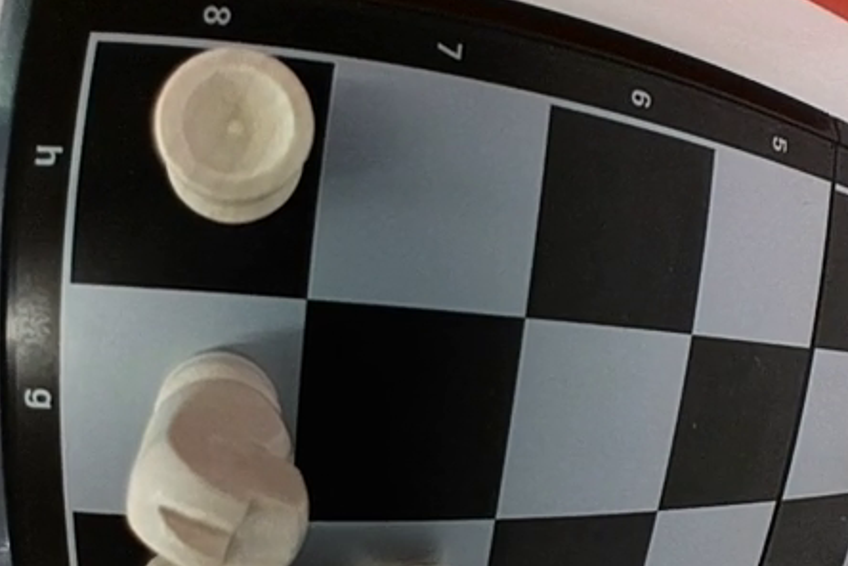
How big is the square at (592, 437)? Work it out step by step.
Real size ≈ 3.1 cm
Edges: (581, 513), (608, 329)
Size in the image = sqrt((608 - 581)^2 + (513 - 329)^2) = 186 px
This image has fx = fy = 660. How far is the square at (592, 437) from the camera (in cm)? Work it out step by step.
Depth = focal length * real size / size in the image = 660 * 3.1 / 186 = 11.0 cm
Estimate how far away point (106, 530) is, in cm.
8.3
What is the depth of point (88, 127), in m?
0.07
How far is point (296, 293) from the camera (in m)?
0.09
